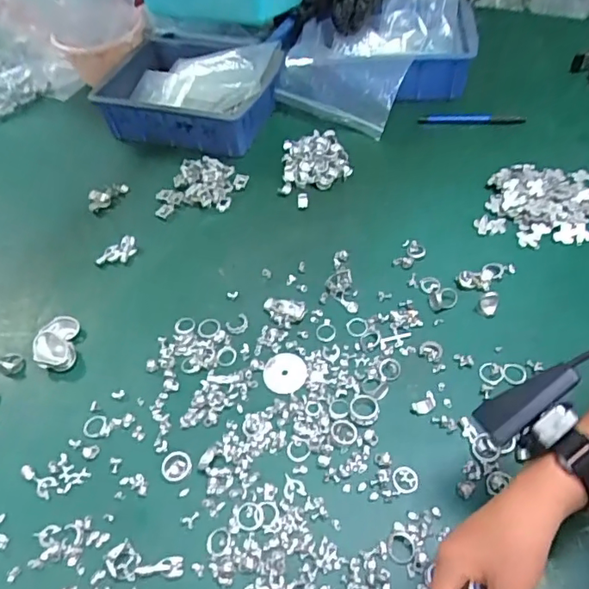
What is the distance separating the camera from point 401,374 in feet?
1.704

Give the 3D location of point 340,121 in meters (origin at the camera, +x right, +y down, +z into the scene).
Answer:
(0.066, -0.247, 0.774)

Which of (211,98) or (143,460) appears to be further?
(211,98)

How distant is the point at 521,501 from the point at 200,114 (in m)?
0.608

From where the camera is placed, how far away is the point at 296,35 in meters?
0.870

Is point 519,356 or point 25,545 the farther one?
point 519,356

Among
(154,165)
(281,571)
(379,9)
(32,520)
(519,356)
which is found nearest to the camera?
(281,571)

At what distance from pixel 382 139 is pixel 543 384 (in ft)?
1.629

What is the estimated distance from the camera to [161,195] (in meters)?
0.721

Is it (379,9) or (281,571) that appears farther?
(379,9)

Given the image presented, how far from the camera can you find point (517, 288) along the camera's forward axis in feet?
1.878

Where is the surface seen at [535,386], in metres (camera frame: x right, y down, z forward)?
(0.162, 0.062, 0.364)

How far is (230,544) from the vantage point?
438 millimetres

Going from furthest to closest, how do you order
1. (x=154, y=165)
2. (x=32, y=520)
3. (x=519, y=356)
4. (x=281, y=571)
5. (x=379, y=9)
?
1. (x=379, y=9)
2. (x=154, y=165)
3. (x=519, y=356)
4. (x=32, y=520)
5. (x=281, y=571)

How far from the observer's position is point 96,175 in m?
0.767

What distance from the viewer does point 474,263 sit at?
0.596 metres

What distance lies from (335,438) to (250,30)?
691mm

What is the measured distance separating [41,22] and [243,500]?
0.887 meters

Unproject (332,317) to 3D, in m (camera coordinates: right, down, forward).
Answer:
(0.041, 0.024, 0.572)

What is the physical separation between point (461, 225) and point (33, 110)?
71.2 centimetres

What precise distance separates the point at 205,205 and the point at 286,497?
39.8 centimetres

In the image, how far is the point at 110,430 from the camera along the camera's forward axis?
0.517 m

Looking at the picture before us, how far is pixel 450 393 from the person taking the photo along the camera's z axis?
19.82 inches
